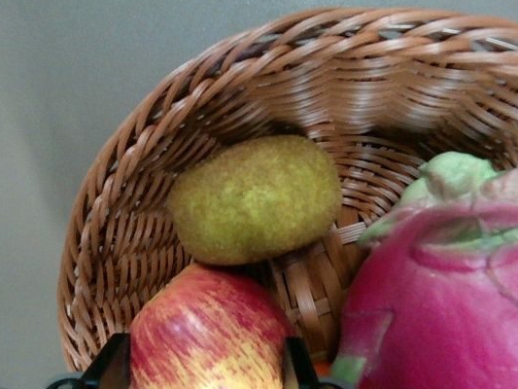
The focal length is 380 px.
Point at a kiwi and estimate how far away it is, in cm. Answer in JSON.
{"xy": [257, 198], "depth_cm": 13.3}
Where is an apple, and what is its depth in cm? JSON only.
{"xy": [208, 355], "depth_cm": 13.5}
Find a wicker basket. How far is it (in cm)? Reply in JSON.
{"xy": [112, 231], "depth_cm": 15.9}
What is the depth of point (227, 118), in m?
0.15
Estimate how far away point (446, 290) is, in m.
0.11
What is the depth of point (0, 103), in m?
0.21
